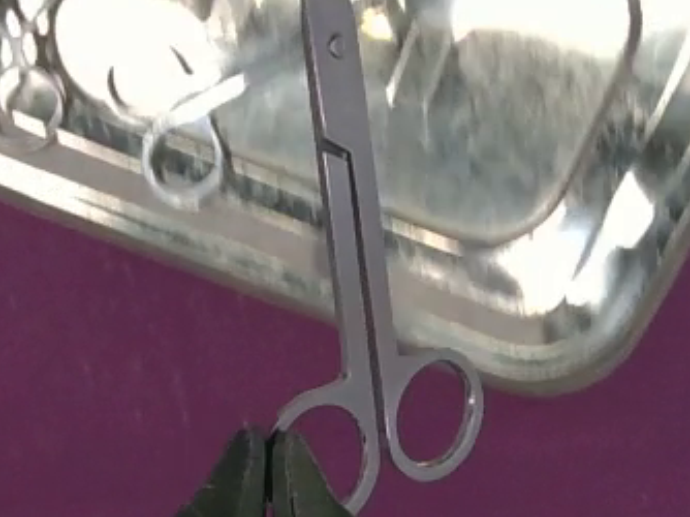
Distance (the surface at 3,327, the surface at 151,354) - 57mm
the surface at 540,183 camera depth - 261mm
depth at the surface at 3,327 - 290mm
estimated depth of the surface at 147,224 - 274mm
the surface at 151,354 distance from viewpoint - 287mm
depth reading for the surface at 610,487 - 284mm
